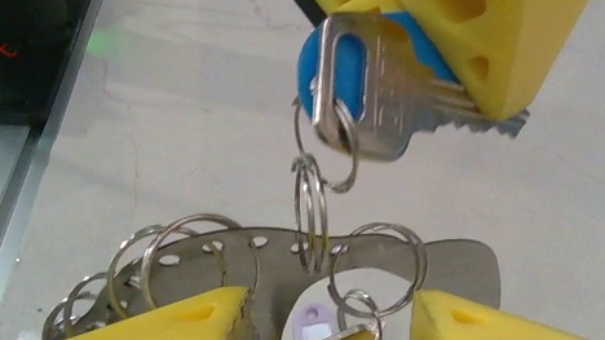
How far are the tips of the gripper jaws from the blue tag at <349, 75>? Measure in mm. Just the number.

44

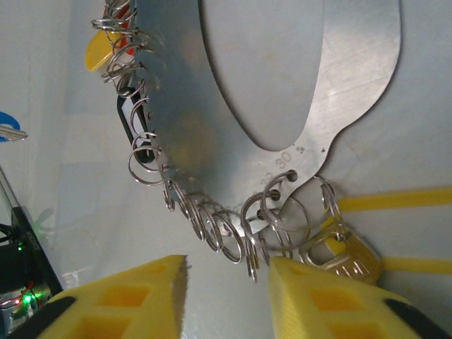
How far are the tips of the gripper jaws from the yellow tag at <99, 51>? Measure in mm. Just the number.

161

